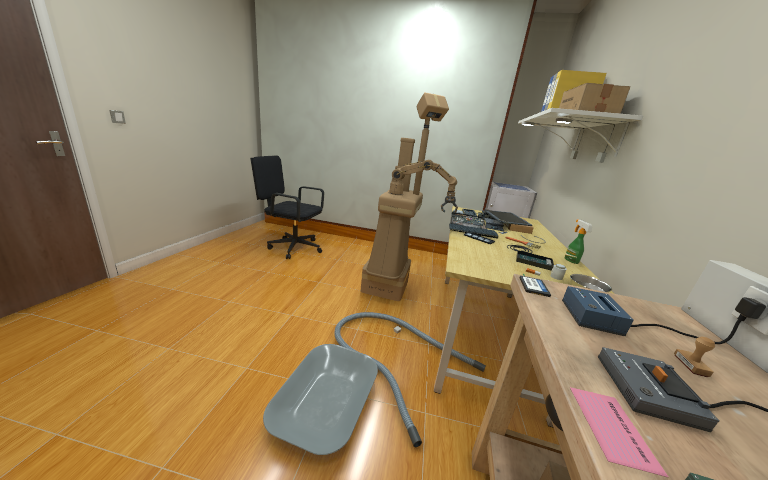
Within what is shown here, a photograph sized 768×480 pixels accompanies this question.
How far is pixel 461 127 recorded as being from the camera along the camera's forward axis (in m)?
2.870

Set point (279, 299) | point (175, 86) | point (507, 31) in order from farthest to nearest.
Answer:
point (507, 31), point (175, 86), point (279, 299)

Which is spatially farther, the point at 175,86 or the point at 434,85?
the point at 434,85

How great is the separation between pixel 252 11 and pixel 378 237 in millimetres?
2974

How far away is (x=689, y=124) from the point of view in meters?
1.116

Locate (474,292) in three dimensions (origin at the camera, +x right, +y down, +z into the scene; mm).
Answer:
(852, 494, 2570)

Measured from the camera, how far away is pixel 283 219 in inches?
144.20

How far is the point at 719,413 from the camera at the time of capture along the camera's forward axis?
1.605ft

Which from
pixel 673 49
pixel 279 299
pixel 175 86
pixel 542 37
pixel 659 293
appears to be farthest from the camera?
pixel 542 37

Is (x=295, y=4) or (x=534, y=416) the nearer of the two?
(x=534, y=416)

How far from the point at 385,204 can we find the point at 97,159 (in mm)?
2071

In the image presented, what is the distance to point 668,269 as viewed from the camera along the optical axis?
108.1 cm

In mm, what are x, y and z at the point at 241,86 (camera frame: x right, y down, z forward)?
(-1586, -1708, 3040)

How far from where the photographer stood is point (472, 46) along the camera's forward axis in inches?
103.23

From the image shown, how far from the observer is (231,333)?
174.1cm

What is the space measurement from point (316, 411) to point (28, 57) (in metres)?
2.536

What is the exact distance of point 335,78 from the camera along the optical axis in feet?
9.728

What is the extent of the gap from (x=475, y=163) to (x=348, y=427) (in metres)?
2.667

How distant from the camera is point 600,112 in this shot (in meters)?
1.450

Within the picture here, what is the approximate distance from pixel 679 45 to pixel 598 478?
72.73 inches

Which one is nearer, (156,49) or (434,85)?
(156,49)

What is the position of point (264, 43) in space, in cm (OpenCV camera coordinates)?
(-131.1, -215.6, 299.7)

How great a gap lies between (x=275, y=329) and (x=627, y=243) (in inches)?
81.20
